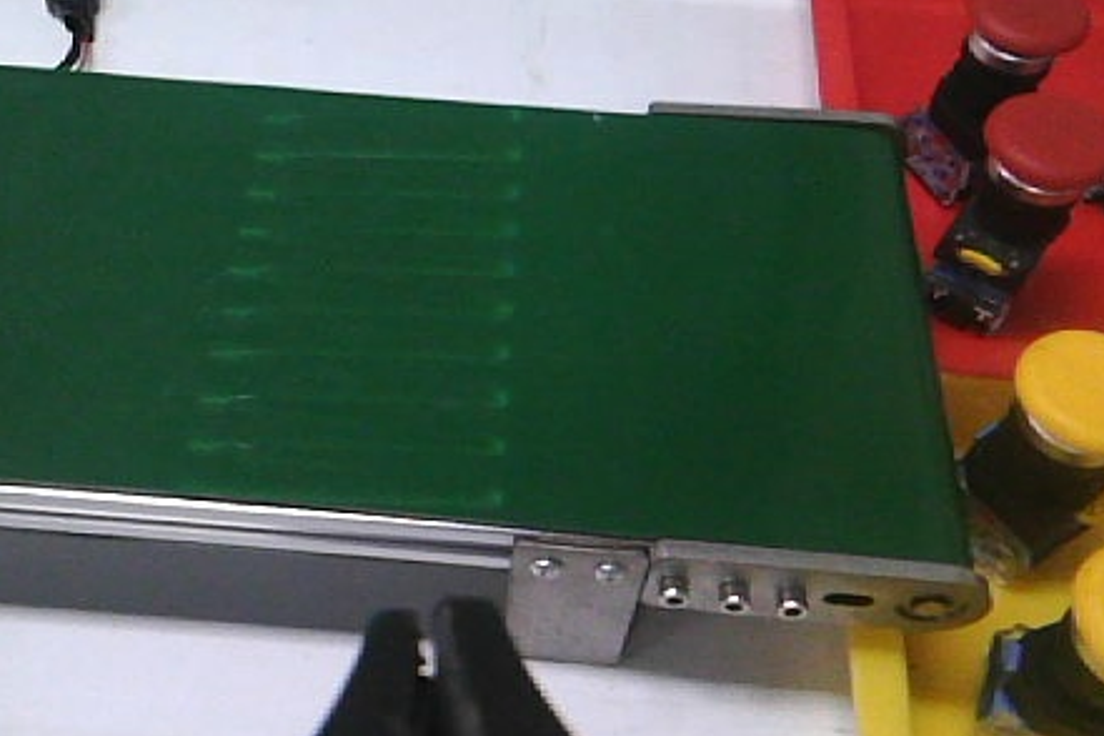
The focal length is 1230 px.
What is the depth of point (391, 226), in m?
0.356
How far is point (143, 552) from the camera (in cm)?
32.2
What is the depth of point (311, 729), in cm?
34.2
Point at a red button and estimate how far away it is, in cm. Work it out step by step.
Position in the image: (1025, 13)
Opposite edges: (972, 15), (1087, 15)
Size in the image = 1087 - 972 = 115 px
Physical size ~ 3.6 cm
Depth = focal length * physical size / size in the image = 1230 * 3.6 / 115 = 38.5 cm
